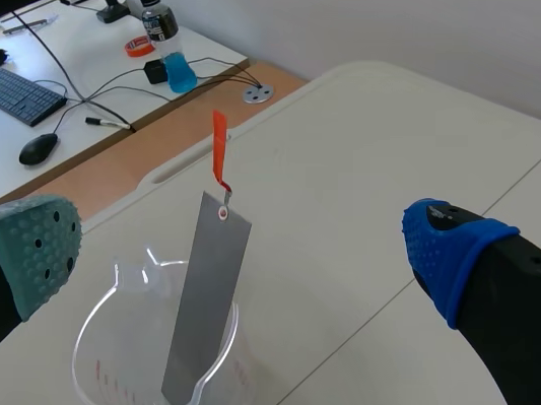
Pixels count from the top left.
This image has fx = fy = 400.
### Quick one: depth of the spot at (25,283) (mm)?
Maybe 92 millimetres.

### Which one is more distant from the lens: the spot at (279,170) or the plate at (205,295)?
I'd go with the spot at (279,170).

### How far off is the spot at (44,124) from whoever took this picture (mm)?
The camera is 995 millimetres from the spot at (44,124).

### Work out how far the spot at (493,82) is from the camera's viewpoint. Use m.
Looks like 0.553 metres.

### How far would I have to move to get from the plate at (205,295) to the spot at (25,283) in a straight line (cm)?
About 14.3 centimetres.

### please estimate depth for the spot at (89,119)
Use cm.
I'd estimate 95.4 centimetres.

